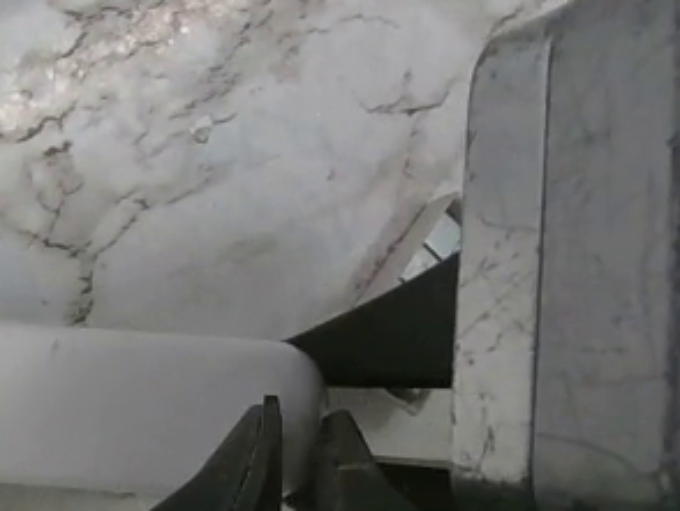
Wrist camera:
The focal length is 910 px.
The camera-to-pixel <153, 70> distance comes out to 23.2 cm.
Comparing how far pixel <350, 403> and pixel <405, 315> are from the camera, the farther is pixel <350, 403>.
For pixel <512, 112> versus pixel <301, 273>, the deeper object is pixel <301, 273>.
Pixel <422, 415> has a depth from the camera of 26.3 cm.
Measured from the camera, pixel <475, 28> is 28.0 cm away.
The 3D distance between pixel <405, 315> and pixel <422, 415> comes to 11.9 cm.
